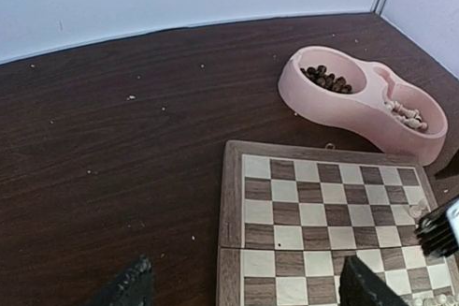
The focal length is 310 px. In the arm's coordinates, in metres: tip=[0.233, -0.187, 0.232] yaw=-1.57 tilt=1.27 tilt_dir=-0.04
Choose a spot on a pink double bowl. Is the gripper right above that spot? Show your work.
Pink double bowl: pixel (361, 112)
Where the gripper would land: below the image
Error right in the image ≈ 0.200 m
Error up in the image ≈ 0.306 m
Image right, in the arm's axes = (cos(yaw), sin(yaw)) = (cos(-1.57), sin(-1.57)) = (0.001, -1.000)
Image up, in the arm's axes = (-sin(yaw), cos(yaw)) = (1.000, 0.001)
Move = error right × image right + error up × image up = 0.200 × (0.001, -1.000) + 0.306 × (1.000, 0.001) = (0.306, -0.200) m
New position = tip + move = (0.233, -0.187) + (0.306, -0.200) = (0.539, -0.387) m
Distance to move = √(0.306² + (-0.200)²) = 0.366 m
Lined up (within 0.02 m)? 0.366 ≥ 0.02, so no
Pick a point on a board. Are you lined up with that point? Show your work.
Board: pixel (303, 209)
Where the gripper would land: below the image
Error right in the image ≈ 0.092 m
Error up in the image ≈ 0.145 m
Image right, in the arm's axes = (cos(yaw), sin(yaw)) = (cos(-1.57), sin(-1.57)) = (0.001, -1.000)
Image up, in the arm's axes = (-sin(yaw), cos(yaw)) = (1.000, 0.001)
Move = error right × image right + error up × image up = 0.092 × (0.001, -1.000) + 0.145 × (1.000, 0.001) = (0.145, -0.092) m
New position = tip + move = (0.233, -0.187) + (0.145, -0.092) = (0.378, -0.279) m
Distance to move = √(0.145² + (-0.092)²) = 0.172 m
Lined up (within 0.02 m)? 0.172 ≥ 0.02, so no
